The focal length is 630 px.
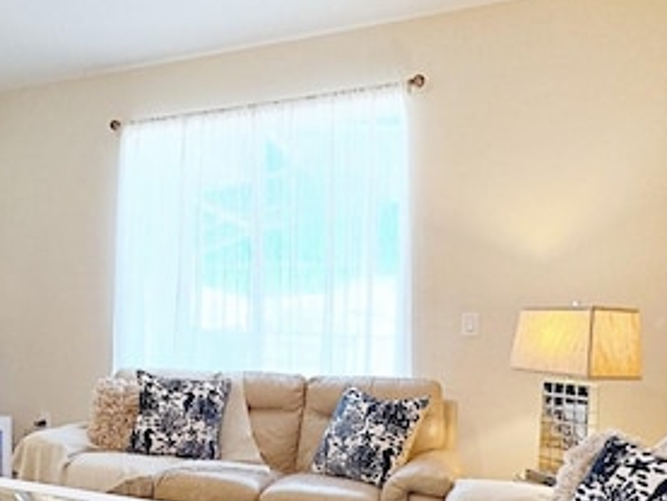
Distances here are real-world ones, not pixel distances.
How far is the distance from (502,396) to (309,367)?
3.23 feet

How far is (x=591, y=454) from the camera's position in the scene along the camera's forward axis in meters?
1.85

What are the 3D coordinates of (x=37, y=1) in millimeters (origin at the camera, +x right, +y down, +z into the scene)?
(-1476, -1193, 3139)

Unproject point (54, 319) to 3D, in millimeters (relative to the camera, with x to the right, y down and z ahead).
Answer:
(-1893, 460, 3950)

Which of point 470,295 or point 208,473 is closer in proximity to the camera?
point 208,473

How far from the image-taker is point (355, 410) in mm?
2882

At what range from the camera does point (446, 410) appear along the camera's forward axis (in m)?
3.14

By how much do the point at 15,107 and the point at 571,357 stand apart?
374 cm

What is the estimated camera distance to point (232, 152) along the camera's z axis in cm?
371

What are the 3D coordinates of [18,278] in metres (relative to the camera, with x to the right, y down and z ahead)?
(-2.19, 0.19, 4.06)

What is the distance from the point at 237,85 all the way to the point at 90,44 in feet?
2.82

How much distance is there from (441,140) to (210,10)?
1332 mm

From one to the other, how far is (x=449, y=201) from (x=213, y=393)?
5.08 feet

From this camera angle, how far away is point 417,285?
11.2ft

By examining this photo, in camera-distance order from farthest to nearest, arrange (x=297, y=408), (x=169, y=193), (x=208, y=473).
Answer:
(x=169, y=193) → (x=297, y=408) → (x=208, y=473)

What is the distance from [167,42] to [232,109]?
505mm

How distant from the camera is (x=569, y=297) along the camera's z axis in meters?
3.26

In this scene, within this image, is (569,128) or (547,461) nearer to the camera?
(547,461)

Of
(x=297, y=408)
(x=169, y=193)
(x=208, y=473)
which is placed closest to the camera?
(x=208, y=473)

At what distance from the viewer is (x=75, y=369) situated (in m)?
3.86

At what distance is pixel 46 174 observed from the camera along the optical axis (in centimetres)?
406

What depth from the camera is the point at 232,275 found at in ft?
11.8
